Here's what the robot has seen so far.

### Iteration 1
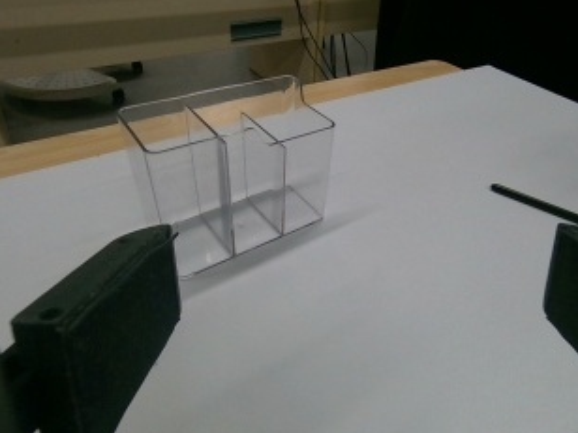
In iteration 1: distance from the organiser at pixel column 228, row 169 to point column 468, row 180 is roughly 25.2 centimetres
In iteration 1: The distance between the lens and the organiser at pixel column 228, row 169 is 24.8 centimetres.

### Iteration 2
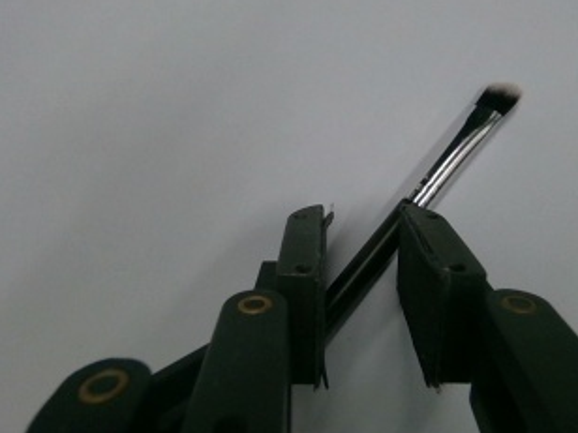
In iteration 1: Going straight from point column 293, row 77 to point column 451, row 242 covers 17.8 centimetres.
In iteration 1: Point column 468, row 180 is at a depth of 38.5 centimetres.
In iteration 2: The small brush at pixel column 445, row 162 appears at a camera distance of 11.8 centimetres.
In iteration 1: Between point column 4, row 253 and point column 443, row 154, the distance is 39.5 centimetres.
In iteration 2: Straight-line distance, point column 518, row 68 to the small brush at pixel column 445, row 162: 4.4 centimetres.
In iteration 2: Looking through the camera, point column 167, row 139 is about 12.6 centimetres away.
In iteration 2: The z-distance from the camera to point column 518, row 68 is 12.7 centimetres.
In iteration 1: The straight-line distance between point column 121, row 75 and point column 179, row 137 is 204.2 centimetres.
